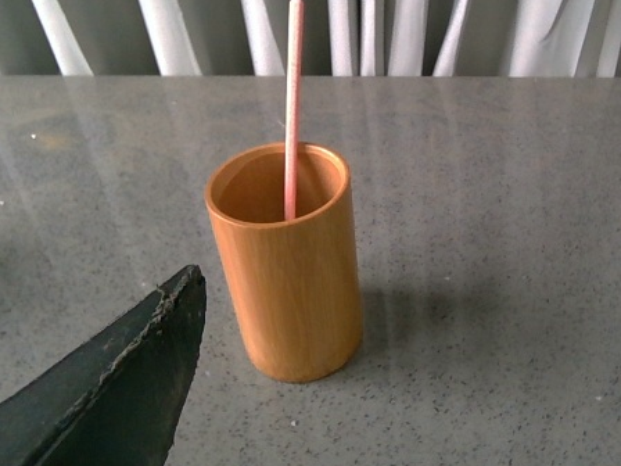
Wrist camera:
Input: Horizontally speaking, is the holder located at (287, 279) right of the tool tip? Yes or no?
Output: No.
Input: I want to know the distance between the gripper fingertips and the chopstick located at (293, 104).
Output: About 0.248 metres.
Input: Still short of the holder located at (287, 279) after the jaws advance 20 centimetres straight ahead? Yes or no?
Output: No.
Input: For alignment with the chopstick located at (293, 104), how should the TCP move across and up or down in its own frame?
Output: 0.066 metres to the left; 0.070 metres down.
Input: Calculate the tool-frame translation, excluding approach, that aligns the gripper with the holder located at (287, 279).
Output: 0.062 metres to the left; 0.134 metres down.
